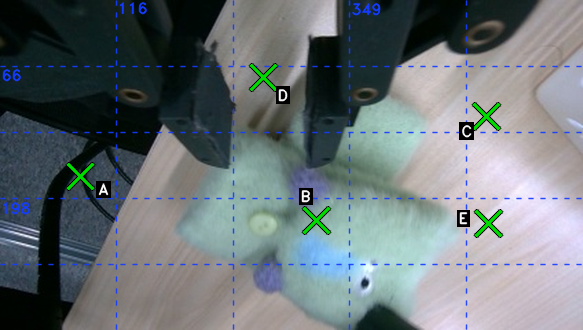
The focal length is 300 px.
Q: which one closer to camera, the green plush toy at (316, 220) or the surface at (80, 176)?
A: The green plush toy at (316, 220).
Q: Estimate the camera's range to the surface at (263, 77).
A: 129 mm.
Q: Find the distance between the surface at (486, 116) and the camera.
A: 151 mm.
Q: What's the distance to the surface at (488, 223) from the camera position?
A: 193 mm.
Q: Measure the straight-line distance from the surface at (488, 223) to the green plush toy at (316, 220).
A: 142 mm.
